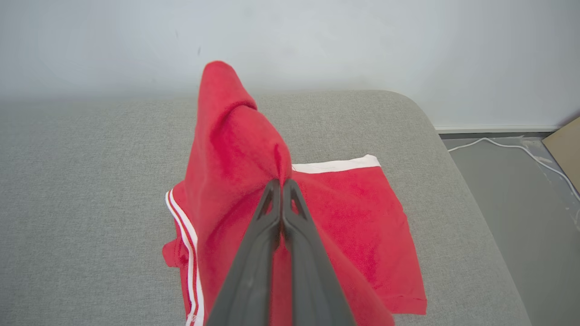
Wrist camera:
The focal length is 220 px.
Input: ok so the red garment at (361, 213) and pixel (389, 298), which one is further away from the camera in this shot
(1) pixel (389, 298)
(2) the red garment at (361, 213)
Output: 2
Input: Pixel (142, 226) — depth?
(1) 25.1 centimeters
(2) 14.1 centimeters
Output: 1
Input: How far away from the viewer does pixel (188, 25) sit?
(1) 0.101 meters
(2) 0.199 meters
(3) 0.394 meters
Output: 3
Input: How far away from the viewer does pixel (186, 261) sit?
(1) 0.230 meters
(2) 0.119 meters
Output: 1
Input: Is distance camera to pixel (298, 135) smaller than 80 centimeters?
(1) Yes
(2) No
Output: 1
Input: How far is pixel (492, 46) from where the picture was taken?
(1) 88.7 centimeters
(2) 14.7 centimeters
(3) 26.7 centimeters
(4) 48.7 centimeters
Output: 4
